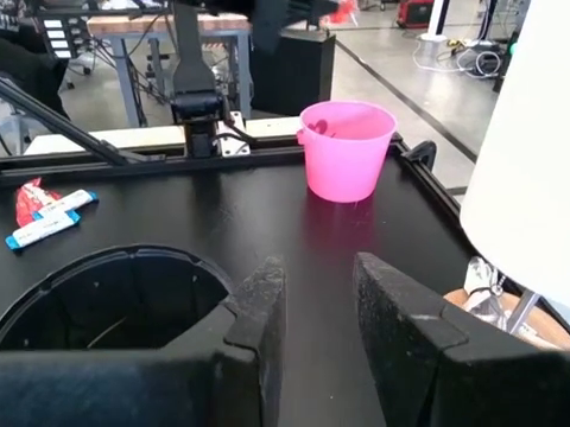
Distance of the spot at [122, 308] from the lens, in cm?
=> 35.5 centimetres
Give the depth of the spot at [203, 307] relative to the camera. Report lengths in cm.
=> 34.4 centimetres
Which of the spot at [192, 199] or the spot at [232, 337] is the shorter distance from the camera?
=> the spot at [232, 337]
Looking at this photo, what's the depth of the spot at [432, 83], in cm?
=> 345.6 centimetres
